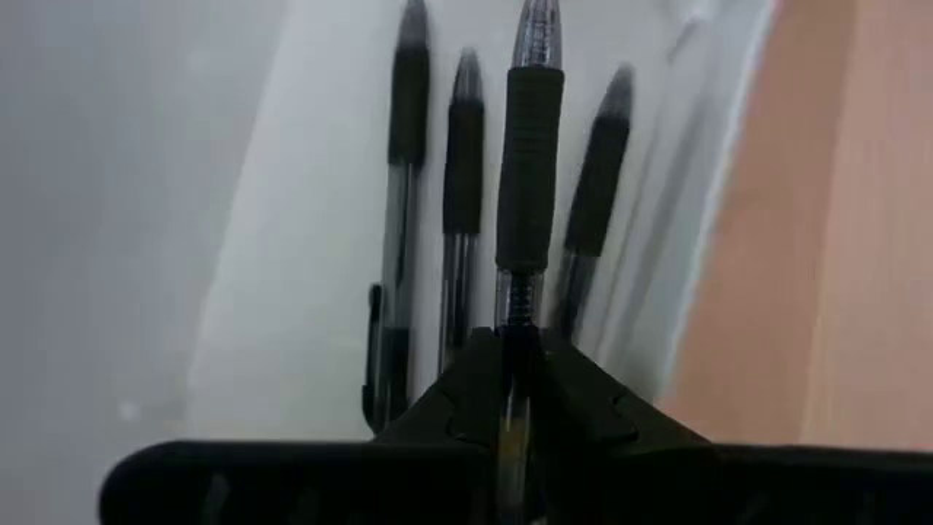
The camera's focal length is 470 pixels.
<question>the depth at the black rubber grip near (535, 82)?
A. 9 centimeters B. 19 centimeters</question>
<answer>A.</answer>
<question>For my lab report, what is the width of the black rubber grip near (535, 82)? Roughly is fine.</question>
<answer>1 centimeter</answer>
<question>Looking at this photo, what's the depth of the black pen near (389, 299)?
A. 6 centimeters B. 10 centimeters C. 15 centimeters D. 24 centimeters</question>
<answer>C.</answer>
